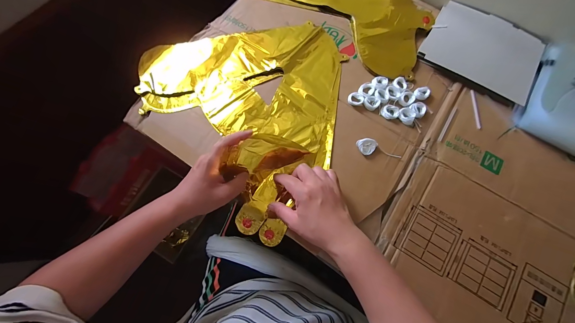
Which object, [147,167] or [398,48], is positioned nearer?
[398,48]

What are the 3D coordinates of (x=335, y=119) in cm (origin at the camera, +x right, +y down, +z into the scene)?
(8.6, -7.6, 44.2)

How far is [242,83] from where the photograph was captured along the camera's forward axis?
1.504 ft

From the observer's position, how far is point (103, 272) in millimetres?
285

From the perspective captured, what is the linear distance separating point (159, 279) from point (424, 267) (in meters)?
0.89

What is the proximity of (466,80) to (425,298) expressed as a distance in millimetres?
408

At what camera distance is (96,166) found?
0.85m

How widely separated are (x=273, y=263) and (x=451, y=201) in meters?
0.36

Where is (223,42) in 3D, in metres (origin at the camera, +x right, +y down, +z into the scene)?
(-0.128, -0.237, 0.486)

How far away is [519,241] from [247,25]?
2.046 ft

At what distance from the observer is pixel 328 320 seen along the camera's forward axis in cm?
40.5

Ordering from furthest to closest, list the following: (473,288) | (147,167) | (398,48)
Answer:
1. (147,167)
2. (398,48)
3. (473,288)

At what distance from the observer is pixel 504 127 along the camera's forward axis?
449 millimetres

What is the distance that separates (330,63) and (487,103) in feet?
1.00

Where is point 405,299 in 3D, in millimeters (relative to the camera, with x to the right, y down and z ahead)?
(132, 155, 276)

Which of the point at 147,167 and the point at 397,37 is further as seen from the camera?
the point at 147,167

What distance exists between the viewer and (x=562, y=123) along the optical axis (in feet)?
1.57

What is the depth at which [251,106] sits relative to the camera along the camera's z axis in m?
0.44

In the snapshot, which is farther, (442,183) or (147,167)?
(147,167)

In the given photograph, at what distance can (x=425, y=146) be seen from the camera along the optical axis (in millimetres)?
431

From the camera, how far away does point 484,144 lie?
1.440ft

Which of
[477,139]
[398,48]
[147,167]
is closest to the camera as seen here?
[477,139]

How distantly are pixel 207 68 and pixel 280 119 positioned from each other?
0.595ft
